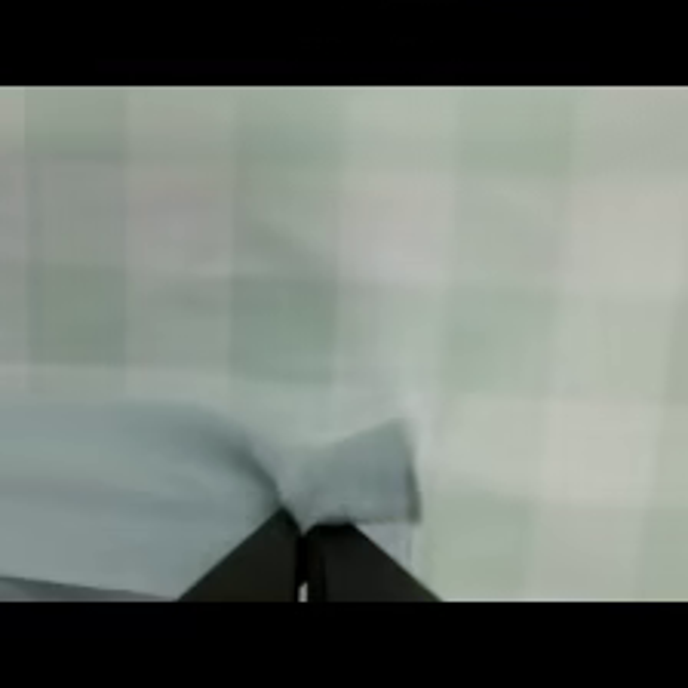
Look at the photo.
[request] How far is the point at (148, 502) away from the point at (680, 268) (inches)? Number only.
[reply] 8.5
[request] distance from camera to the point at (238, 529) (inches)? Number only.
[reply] 11.0
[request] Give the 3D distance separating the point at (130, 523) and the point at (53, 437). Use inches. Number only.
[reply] 1.8
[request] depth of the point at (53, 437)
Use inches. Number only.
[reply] 11.0
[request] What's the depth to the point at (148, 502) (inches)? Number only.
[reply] 11.1
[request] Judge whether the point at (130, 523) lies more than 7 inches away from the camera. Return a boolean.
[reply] true
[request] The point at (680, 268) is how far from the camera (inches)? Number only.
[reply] 9.8
